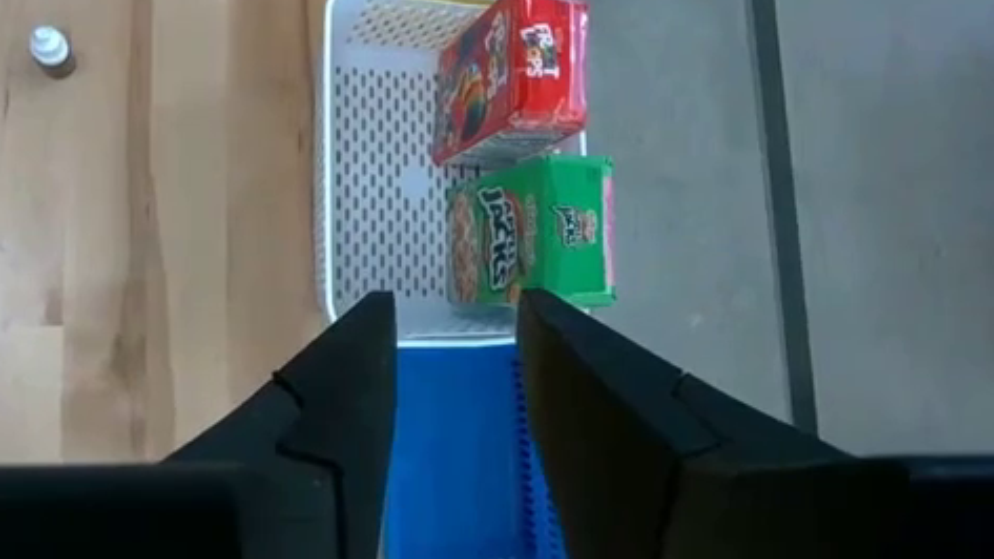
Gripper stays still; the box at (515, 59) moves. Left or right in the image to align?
Left.
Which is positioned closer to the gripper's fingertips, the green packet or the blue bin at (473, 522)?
The green packet.
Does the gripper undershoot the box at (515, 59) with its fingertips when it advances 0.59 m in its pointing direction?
No.
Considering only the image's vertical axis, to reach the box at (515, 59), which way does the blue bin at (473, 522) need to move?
Up.
